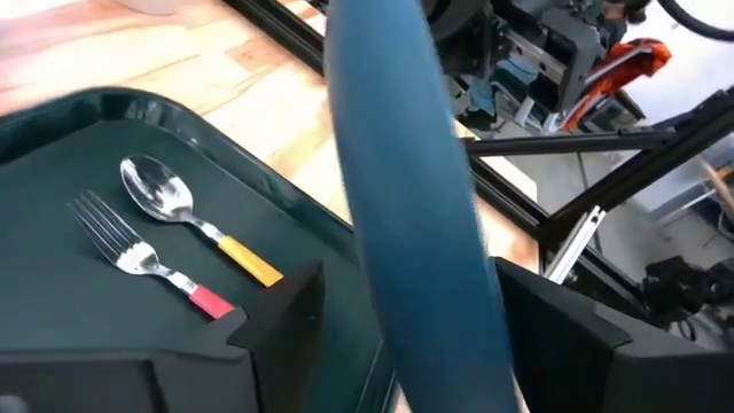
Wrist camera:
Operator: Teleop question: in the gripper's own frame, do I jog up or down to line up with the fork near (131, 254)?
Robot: Down
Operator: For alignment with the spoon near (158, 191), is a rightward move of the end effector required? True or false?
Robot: False
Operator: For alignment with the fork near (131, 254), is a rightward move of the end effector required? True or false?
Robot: False
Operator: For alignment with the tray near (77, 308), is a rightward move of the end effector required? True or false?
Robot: False
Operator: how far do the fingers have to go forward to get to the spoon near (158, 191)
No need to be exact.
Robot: About 19 cm
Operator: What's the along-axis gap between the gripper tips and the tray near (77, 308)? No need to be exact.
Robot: About 10 cm
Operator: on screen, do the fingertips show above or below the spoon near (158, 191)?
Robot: Below
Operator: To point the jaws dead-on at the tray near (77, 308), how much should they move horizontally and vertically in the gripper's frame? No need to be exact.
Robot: Left by 20 cm, then down by 8 cm
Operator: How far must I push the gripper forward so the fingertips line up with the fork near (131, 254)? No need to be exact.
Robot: About 15 cm
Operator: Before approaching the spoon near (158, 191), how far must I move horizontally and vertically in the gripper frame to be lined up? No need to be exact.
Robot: Left by 18 cm, then down by 3 cm
